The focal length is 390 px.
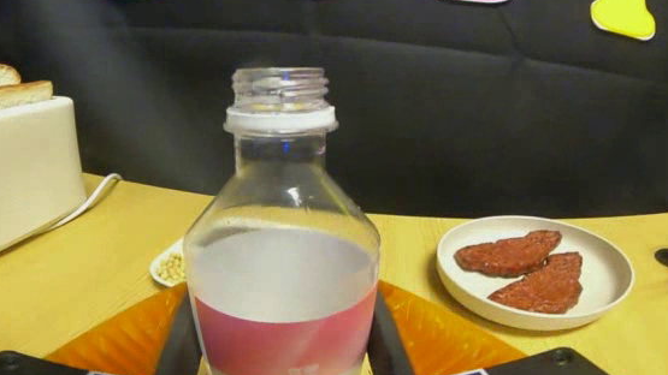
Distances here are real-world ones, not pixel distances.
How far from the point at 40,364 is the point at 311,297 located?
0.078 m

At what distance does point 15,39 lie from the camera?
57.2cm

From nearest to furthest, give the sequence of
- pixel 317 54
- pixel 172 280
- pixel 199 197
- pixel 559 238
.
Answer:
pixel 172 280
pixel 559 238
pixel 199 197
pixel 317 54

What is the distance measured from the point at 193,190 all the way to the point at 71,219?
0.255 metres

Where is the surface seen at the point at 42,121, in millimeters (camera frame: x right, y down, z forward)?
(-323, -71, 348)

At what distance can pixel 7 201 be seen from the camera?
31.4cm

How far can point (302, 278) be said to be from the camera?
104mm

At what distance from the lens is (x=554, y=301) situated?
0.280 m

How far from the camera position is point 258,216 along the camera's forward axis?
0.345ft

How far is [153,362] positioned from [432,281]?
11.81 inches

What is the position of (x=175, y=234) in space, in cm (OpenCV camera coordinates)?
(-16.3, 6.2, 38.8)

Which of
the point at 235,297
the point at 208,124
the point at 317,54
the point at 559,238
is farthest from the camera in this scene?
the point at 208,124

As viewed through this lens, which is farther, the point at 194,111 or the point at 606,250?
the point at 194,111

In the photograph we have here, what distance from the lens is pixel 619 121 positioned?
53.9 centimetres

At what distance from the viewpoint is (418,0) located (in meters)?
0.499

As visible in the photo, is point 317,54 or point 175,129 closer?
point 317,54

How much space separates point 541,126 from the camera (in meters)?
0.555

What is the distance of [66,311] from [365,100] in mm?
487

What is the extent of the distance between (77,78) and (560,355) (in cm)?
78.9

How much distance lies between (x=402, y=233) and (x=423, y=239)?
0.090ft

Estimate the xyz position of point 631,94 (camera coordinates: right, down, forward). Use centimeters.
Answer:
(51.9, -15.0, 51.8)

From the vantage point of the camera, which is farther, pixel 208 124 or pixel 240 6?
pixel 208 124

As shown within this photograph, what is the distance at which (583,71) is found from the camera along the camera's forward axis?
51.4 cm
